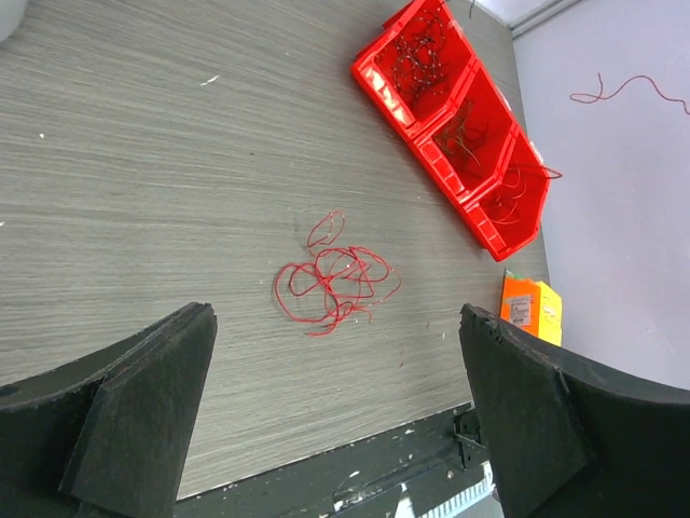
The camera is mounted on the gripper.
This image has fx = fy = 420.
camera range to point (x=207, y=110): 15.9 in
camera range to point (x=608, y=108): 31.3 in
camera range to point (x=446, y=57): 24.1 in
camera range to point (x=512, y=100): 33.1 in
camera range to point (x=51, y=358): 11.6 in
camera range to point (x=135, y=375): 3.6 in
